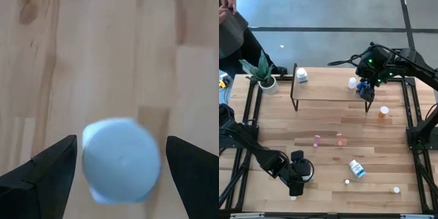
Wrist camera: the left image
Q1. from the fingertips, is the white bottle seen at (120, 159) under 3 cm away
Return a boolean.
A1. true

